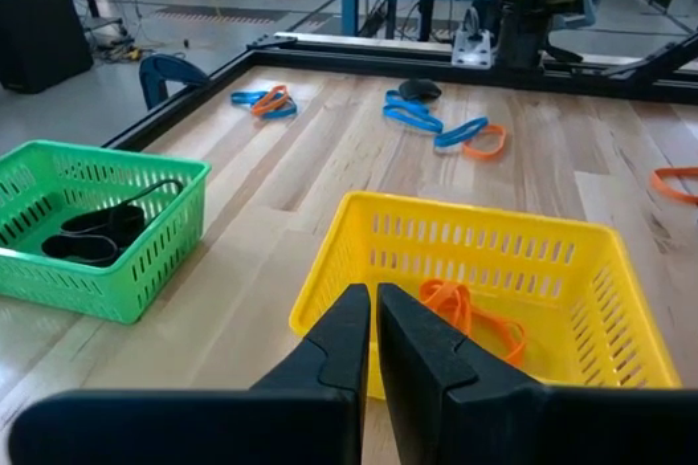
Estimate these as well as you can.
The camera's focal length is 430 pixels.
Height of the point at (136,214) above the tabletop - 2.2 cm
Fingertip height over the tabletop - 11.8 cm
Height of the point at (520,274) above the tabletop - 2.1 cm
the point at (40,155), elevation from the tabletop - 5.1 cm
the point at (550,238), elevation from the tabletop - 4.7 cm
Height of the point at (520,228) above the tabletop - 5.1 cm
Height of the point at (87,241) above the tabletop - 2.3 cm
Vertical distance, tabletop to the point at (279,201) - 0.0 cm
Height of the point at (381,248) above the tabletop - 2.4 cm
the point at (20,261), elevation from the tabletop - 5.2 cm
